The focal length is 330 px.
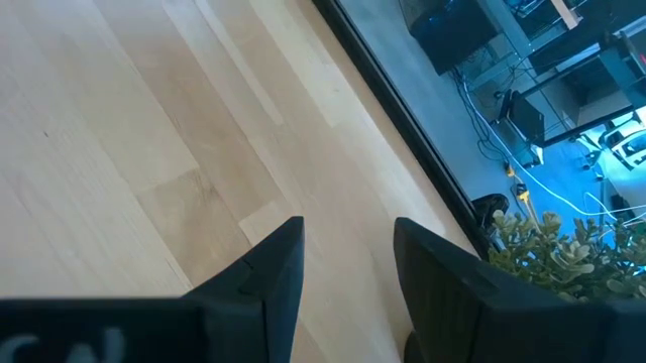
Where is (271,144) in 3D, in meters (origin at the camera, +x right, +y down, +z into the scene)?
(-0.043, -0.031, 0.283)

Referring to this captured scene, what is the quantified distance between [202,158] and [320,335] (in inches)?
6.28

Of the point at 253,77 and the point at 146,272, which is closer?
the point at 146,272

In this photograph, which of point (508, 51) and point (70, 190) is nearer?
point (70, 190)

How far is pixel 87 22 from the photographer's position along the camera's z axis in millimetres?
227

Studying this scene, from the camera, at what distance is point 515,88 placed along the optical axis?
10.205 feet

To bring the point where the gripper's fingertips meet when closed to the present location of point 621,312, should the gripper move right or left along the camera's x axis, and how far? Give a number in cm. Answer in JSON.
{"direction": "right", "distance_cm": 2.3}

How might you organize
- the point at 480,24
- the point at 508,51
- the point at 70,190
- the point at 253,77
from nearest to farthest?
the point at 70,190
the point at 253,77
the point at 480,24
the point at 508,51

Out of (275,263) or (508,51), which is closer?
(275,263)

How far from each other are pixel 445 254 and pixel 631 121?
4.489 m

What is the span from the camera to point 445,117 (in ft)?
7.999

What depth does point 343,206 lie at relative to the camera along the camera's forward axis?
309 mm

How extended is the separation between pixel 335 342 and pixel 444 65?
282.7 centimetres

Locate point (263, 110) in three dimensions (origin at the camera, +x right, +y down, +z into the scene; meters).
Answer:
(-0.051, -0.063, 0.292)

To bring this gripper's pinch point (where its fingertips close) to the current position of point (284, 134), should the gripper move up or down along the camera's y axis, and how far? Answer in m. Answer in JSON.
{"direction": "up", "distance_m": 0.060}

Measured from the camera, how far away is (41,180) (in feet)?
0.592

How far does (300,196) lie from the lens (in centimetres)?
28.3

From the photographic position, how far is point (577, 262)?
0.179 meters

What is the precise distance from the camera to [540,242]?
0.195m

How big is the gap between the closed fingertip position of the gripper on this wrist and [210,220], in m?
0.149

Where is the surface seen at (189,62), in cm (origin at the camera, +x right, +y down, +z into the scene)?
(-10.7, -9.6, 26.5)

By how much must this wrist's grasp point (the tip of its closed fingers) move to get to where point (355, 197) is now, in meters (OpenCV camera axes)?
(0.023, -0.002, 0.213)

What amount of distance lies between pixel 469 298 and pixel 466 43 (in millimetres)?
2927

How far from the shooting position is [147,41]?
0.818 ft

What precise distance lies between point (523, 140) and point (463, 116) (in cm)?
83.9

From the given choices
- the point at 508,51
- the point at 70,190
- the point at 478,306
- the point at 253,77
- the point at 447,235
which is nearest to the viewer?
the point at 478,306

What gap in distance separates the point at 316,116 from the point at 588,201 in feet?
13.655
